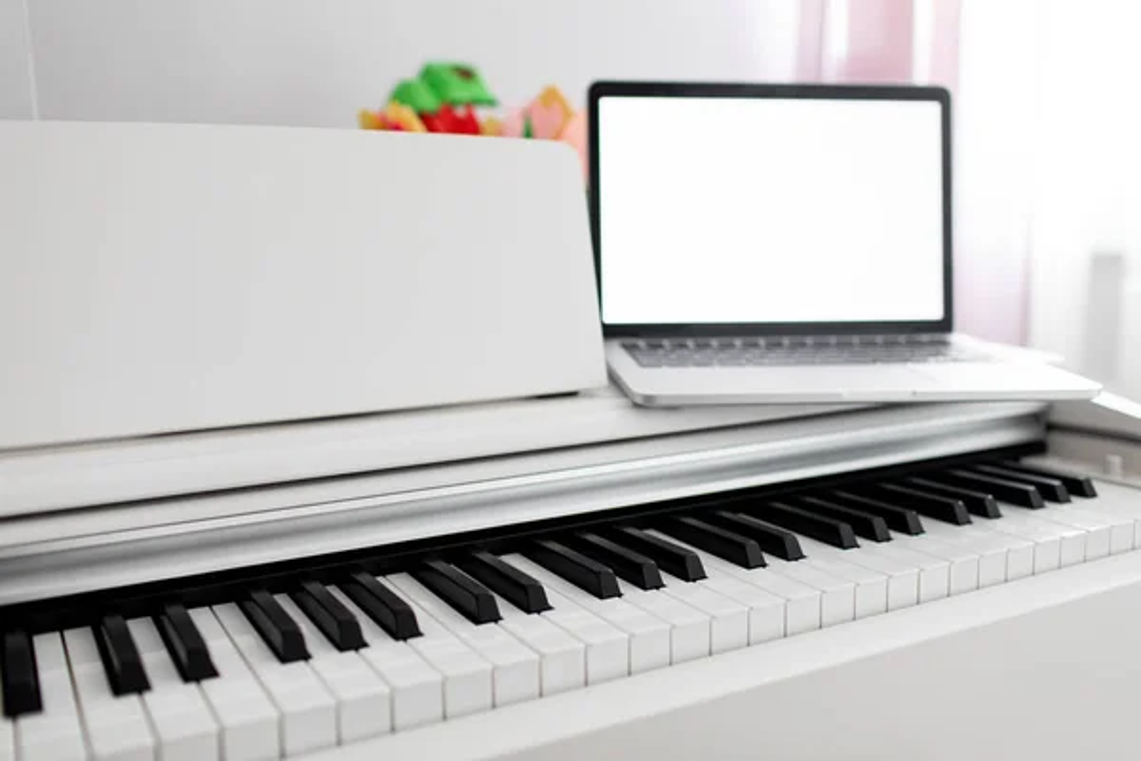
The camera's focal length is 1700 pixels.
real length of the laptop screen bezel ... 259 millimetres
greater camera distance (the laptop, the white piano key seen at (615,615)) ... the laptop
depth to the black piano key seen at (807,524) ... 1045 millimetres
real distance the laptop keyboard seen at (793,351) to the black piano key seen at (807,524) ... 155 millimetres
